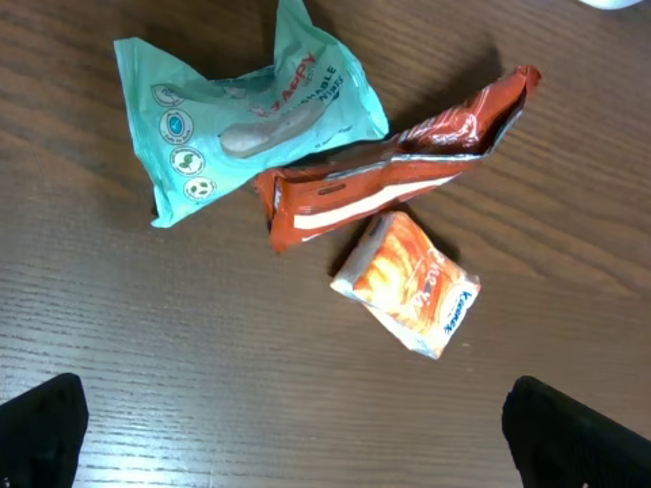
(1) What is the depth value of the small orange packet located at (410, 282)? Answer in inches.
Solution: It's 9.1 in away.
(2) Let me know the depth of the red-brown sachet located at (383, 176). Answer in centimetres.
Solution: About 22.2 cm.
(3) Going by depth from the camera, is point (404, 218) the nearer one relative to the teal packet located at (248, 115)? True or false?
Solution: False.
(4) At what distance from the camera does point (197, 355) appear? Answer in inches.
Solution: Approximately 8.9 in.
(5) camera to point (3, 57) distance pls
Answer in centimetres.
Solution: The camera is 17.8 cm from point (3, 57).
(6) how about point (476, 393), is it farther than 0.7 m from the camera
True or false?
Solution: False.
